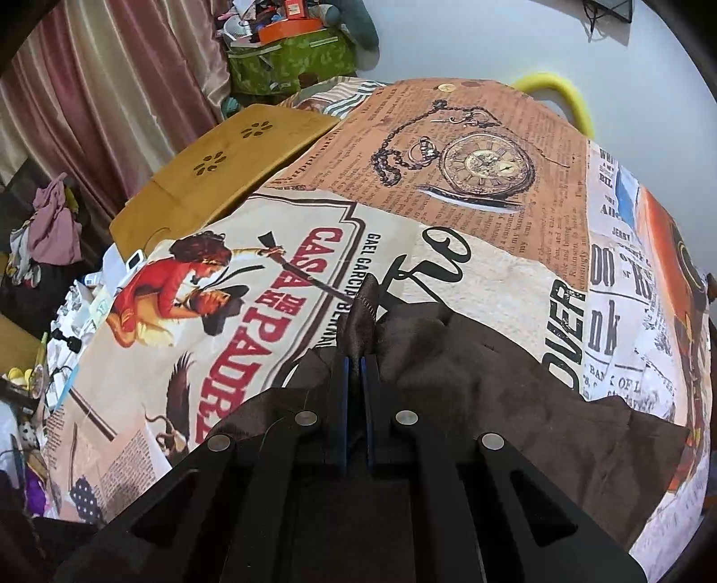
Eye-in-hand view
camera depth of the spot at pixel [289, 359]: 18.0 cm.
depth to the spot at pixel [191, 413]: 16.9 cm.
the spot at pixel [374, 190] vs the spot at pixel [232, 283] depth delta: 8.9 cm.
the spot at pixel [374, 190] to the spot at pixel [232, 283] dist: 20.4 cm.
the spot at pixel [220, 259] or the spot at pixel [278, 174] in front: The spot at pixel [220, 259].
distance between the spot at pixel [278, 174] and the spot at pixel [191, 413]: 35.3 cm.
